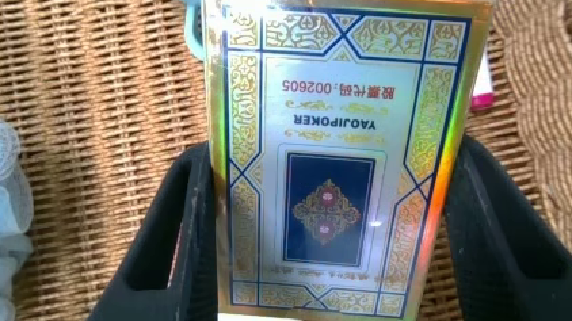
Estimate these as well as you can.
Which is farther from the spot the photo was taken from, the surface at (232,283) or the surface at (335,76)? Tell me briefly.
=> That's the surface at (232,283).
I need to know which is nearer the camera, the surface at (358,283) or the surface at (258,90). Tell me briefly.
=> That would be the surface at (258,90).
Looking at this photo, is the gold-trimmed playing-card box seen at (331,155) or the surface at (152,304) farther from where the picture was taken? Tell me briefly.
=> It would be the gold-trimmed playing-card box seen at (331,155).
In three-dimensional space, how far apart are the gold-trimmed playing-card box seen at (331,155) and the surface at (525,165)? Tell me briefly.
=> ~6.3 inches
